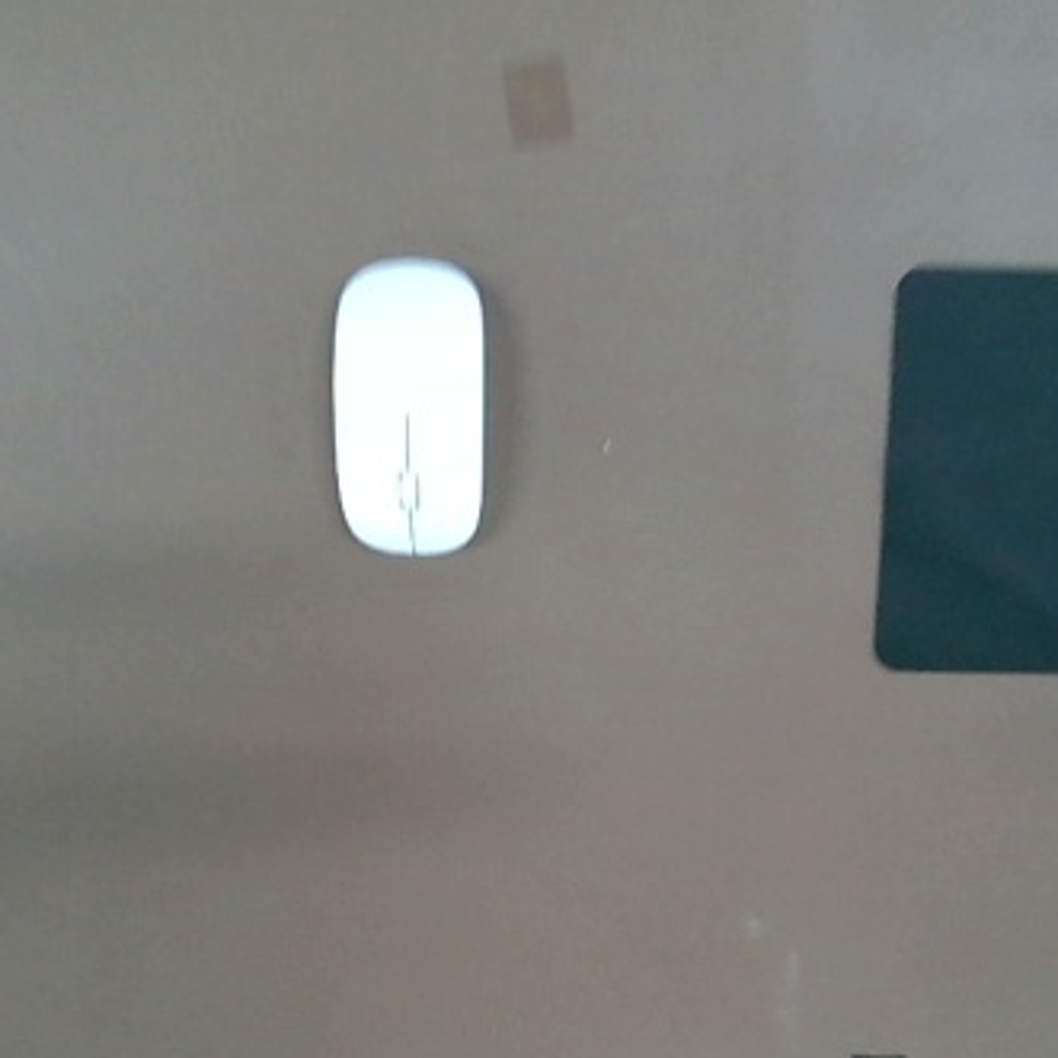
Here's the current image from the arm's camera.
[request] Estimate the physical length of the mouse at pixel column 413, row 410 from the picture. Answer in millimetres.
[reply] 114 millimetres
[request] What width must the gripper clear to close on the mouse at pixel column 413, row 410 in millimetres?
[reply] 60 millimetres
